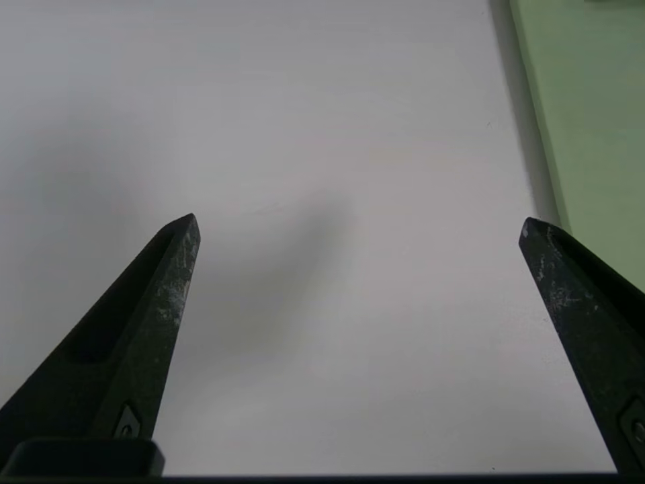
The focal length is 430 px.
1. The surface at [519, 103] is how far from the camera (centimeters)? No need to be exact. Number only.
24
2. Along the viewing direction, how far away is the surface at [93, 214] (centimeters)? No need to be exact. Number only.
23
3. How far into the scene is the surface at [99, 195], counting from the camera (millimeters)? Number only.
231
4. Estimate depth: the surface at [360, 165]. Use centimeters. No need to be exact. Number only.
23
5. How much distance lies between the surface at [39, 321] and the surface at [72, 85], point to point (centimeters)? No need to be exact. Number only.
13
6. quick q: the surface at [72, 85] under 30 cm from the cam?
Yes.
